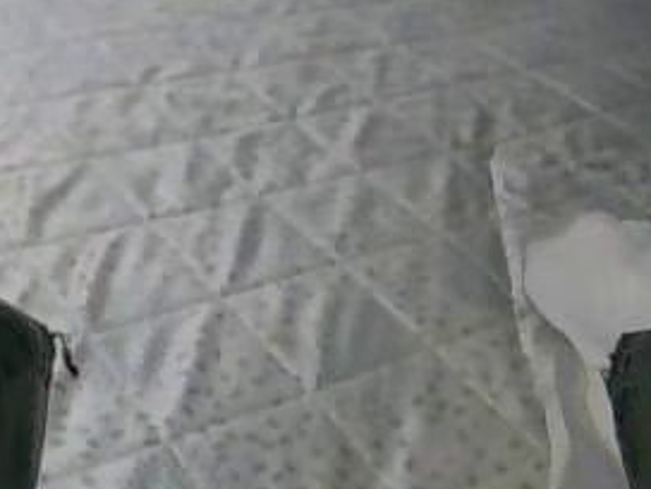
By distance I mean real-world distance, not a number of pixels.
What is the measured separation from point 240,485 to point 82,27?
563mm

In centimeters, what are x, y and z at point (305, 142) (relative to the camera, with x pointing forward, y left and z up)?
(80.8, 1.8, 8.3)

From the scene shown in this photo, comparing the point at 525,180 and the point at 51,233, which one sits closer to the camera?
the point at 51,233

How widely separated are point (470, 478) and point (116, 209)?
317 millimetres

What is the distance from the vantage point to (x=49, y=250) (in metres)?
0.642

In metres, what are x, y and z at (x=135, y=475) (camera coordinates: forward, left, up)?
(0.500, 0.100, -0.122)

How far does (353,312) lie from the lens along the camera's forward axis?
64.1 centimetres

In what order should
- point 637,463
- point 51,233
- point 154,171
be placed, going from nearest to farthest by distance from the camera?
point 637,463
point 51,233
point 154,171

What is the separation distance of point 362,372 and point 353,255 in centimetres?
11.9

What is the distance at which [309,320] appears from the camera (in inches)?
24.70

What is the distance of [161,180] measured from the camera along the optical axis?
2.395 ft

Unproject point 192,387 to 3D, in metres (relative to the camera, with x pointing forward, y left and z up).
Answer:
(0.562, 0.078, -0.084)

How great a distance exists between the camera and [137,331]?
59.2cm

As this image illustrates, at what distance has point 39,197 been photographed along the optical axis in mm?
689

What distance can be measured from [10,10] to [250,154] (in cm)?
32.7

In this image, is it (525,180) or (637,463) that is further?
(525,180)

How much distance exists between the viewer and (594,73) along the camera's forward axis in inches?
39.31

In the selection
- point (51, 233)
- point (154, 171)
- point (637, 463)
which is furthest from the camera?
point (154, 171)

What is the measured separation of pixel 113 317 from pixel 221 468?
0.447ft

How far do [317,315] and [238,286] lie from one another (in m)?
0.056

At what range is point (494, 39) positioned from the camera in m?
1.032

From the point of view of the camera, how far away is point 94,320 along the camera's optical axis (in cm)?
59.4
